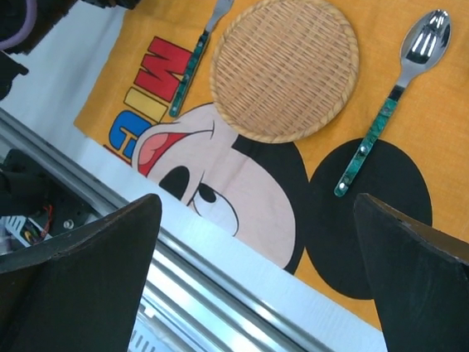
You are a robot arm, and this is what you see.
How far is the fork handle at (192, 65) away from the woven plate at (286, 60) (millimetres)? Roughly is fine. Leave out the unit.
=> 129
Width of the woven plate please. Answer in millimetres. Roughly is fine. Leave out the unit.
=> 179
